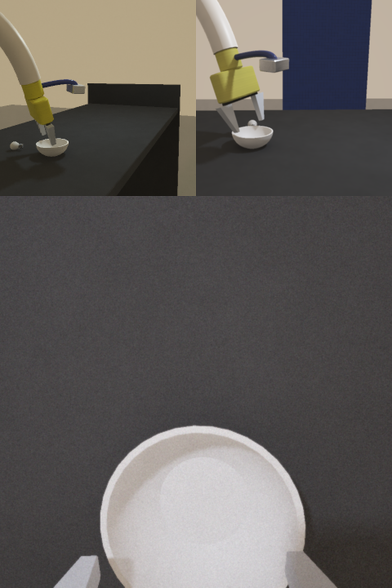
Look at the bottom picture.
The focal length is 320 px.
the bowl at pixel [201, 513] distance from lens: 176 mm
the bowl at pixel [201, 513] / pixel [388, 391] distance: 118 mm
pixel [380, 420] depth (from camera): 168 mm
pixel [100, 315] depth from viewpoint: 177 mm
